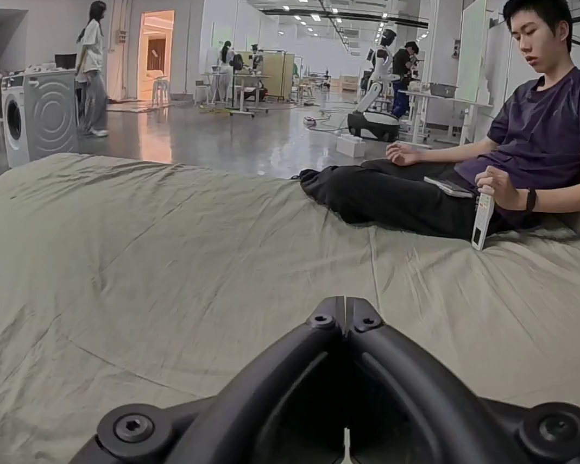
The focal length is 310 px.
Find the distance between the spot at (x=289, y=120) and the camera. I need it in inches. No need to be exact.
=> 200 in from the camera.
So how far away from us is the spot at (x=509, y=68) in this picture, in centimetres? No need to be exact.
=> Estimated at 235 cm.
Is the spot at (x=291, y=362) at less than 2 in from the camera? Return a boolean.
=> False
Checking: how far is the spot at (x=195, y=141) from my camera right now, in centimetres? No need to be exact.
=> That's 366 cm.
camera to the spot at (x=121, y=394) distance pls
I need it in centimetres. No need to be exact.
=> Its depth is about 31 cm.
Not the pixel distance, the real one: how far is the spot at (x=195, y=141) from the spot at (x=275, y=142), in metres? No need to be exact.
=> Approximately 1.01 m.
